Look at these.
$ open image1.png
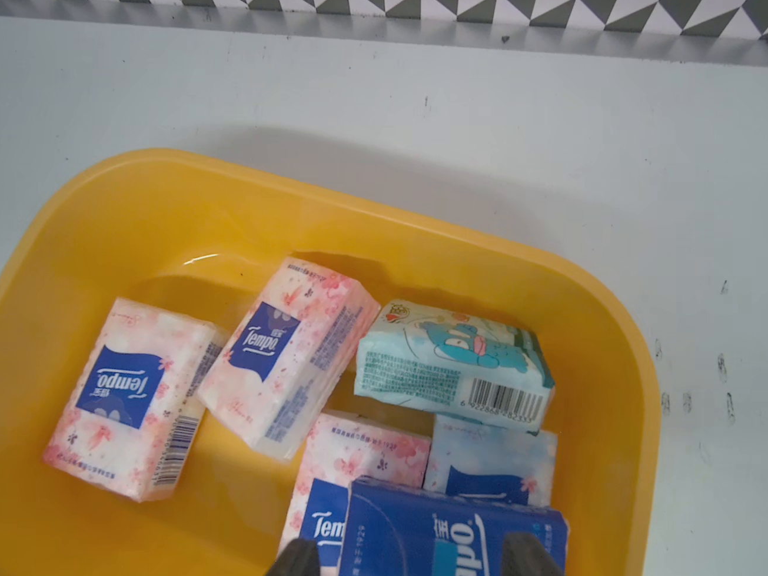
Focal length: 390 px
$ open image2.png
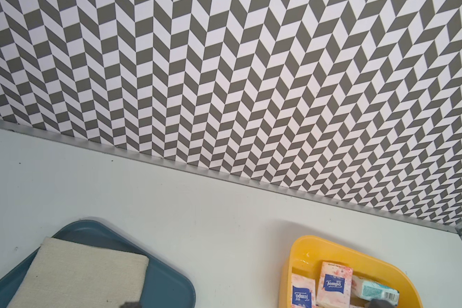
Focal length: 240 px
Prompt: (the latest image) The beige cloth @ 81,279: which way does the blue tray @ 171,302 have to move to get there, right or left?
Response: Left

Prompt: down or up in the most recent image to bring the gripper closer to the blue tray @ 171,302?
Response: Down

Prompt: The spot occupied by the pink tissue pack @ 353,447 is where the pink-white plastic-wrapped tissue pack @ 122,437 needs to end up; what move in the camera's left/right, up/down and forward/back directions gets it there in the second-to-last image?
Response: Right by 100 millimeters / down by 1 millimeter / back by 9 millimeters

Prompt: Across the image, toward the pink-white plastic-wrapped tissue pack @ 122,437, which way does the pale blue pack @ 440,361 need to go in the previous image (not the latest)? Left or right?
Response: Left

